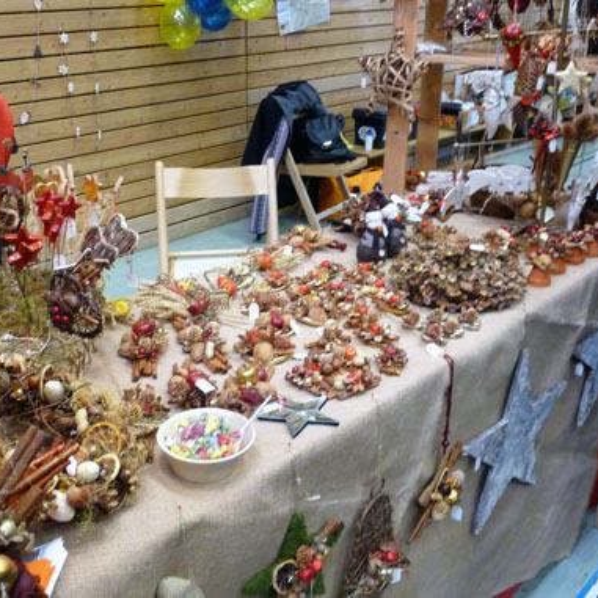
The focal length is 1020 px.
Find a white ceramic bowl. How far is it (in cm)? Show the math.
Position in the image: (211, 465)
Edges: (162, 451), (253, 441)
Size in pixels = √((253 - 162)² + (451 - 441)²) = 92 px
Real size ≈ 15.3 cm
Distance from the camera = focal length × real size / size in pixels = 1020 × 15.3 / 92 = 169.6 cm
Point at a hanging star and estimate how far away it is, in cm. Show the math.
Position in the image: (512, 440)
Edges: (474, 534), (528, 350)
Size in pixels = √((528 - 474)² + (534 - 350)²) = 192 px
Real size ≈ 44.7 cm
Distance from the camera = focal length × real size / size in pixels = 1020 × 44.7 / 192 = 237.5 cm
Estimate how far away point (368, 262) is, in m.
2.596
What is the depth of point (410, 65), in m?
2.827
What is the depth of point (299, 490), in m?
1.834
